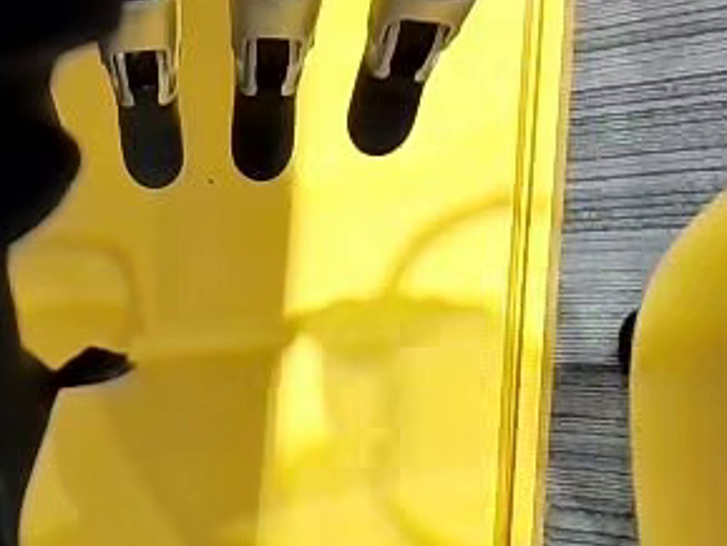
For this image, determine the depth of the point at column 519, row 358. (Unit: cm) Roughly is fine. Answer: The camera is 43 cm from the point at column 519, row 358.
For this image, determine the depth of the point at column 486, row 172. (Unit: cm) Roughly is fine. Answer: The camera is 43 cm from the point at column 486, row 172.
For this image, determine the depth of the point at column 406, row 69. (Unit: cm) Roughly is fine. Answer: The camera is 16 cm from the point at column 406, row 69.
For this image, determine the depth of the point at column 305, row 411. (Unit: cm) Roughly is fine. Answer: The camera is 45 cm from the point at column 305, row 411.
